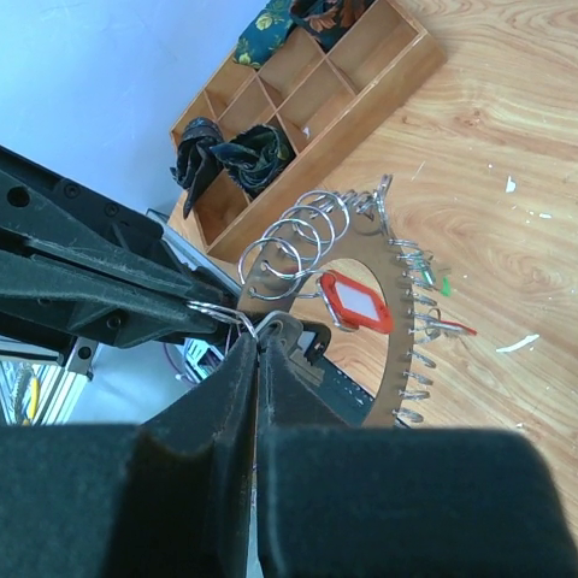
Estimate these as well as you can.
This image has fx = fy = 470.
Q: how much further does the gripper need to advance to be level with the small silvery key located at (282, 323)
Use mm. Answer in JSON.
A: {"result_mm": 15}
